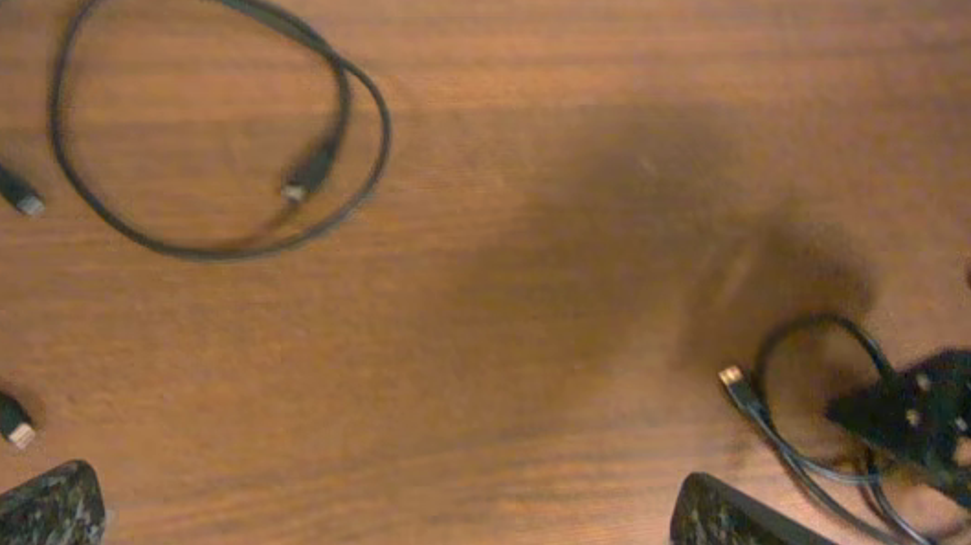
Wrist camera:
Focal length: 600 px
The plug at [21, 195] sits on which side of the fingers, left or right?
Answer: It's left for the plug at [21, 195].
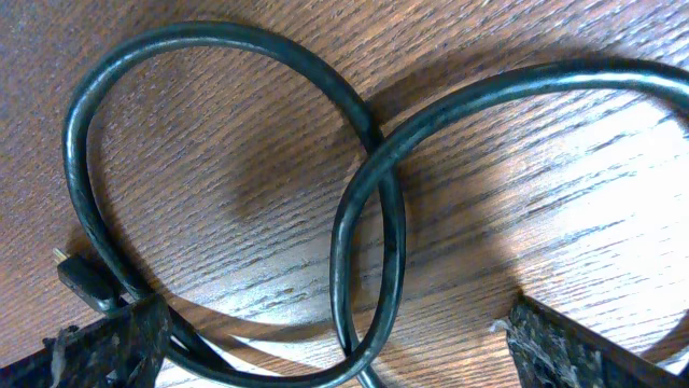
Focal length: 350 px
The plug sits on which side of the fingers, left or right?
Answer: It's left for the plug.
